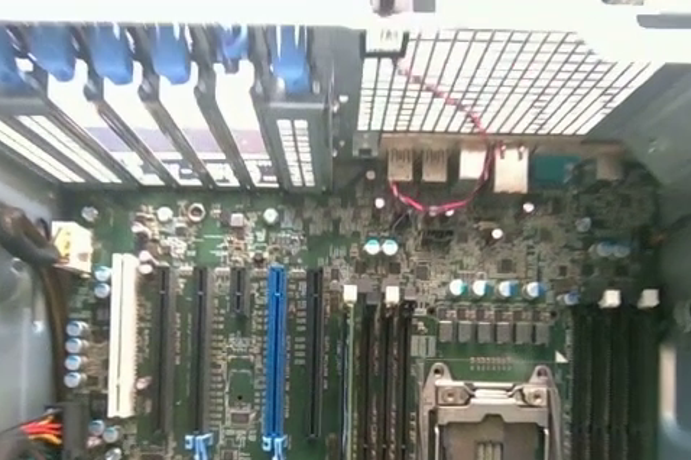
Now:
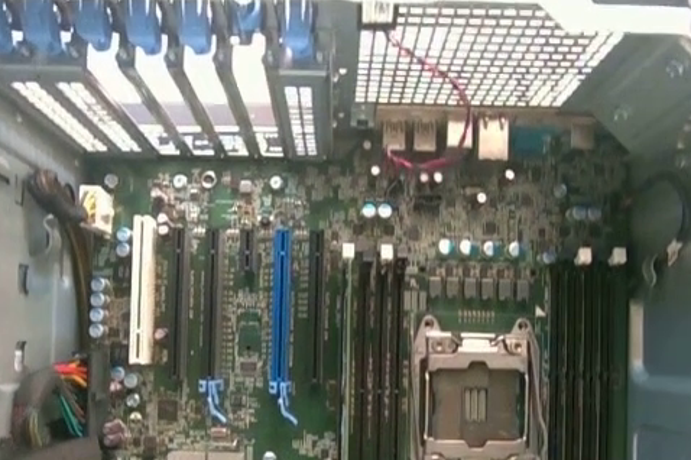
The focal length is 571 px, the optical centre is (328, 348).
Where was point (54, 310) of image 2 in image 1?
[24, 360]
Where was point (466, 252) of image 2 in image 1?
[479, 292]
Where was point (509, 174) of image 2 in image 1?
[528, 207]
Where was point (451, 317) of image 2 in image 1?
[463, 364]
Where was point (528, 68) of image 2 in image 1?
[553, 96]
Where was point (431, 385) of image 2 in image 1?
[441, 439]
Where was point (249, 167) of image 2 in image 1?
[241, 198]
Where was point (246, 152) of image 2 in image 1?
[237, 183]
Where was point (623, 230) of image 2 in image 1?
[653, 268]
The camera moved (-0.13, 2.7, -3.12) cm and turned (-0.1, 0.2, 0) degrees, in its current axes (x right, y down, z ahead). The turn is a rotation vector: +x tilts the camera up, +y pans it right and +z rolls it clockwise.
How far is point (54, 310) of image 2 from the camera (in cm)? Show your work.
Same point in image 1: (24, 360)
Lens distortion: small
With the camera's turn undone = (24, 360) rotated by (0.1, -0.2, 0) degrees = (21, 359)
Disparity in y = 359 - 310 = 49 px
Pixels from centre = 359 - 348 = 11 px
Depth = (focal length × move down - pixels from centre × move ahead) / disparity = (571 × 2.7 - 11 × (-3.12)) / 49 = (1541.7 - (-34.32)) / 49 = 1576.02 / 49 = 32.2 cm
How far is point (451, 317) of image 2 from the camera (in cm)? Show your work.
Same point in image 1: (463, 364)
Lens distortion: small
With the camera's turn undone = (463, 364) rotated by (0.1, -0.2, 0) degrees = (461, 363)
Disparity in y = 363 - 317 = 46 px
Pixels from centre = 363 - 348 = 15 px
Depth = (focal length × move down - pixels from centre × move ahead) / disparity = (571 × 2.7 - 15 × (-3.12)) / 46 = (1541.7 - (-46.8)) / 46 = 1588.5 / 46 = 34.5 cm
